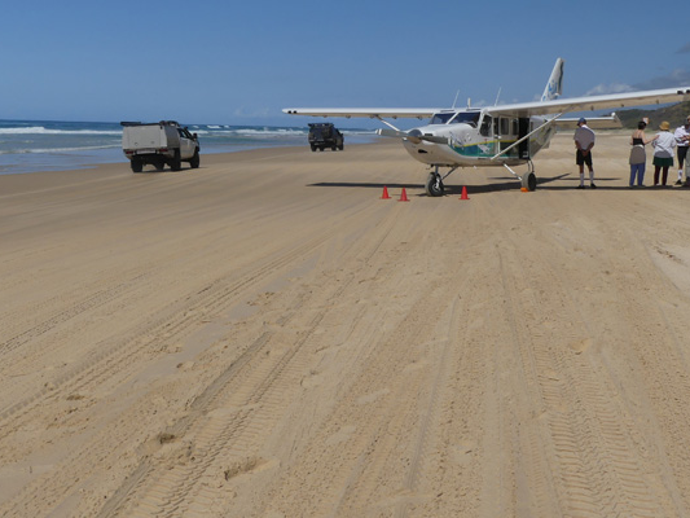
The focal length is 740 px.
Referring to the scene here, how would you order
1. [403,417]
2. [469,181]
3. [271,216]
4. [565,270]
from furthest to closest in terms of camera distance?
[469,181], [271,216], [565,270], [403,417]

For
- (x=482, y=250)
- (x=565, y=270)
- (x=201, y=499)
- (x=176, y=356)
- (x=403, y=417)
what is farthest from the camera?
(x=482, y=250)

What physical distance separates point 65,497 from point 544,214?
1066 centimetres

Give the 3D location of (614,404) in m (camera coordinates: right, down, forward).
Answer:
(1.41, 0.76, 3.84)

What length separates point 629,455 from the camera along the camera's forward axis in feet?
10.7

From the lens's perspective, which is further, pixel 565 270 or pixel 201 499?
pixel 565 270

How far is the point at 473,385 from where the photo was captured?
420 cm

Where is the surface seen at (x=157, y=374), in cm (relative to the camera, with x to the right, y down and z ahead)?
(-113, 70, 451)

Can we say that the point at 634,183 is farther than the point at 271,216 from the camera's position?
Yes

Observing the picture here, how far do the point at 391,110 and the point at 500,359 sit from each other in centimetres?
1623

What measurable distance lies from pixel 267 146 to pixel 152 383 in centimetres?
5833

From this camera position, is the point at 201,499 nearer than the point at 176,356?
Yes

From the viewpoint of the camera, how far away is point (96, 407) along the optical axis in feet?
13.2

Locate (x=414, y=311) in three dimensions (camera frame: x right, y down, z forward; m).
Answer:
(0.56, 0.42, 5.92)

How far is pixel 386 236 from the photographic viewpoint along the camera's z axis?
1038 centimetres

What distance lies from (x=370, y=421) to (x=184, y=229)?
27.3 feet

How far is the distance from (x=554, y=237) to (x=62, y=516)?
7863 mm

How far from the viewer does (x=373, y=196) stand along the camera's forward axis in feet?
56.7

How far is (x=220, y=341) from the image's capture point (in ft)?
17.2

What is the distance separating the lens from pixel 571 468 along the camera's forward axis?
3.15m

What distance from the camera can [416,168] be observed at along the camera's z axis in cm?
2834

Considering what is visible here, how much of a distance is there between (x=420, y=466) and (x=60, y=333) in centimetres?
335

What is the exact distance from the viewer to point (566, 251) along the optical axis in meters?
8.47
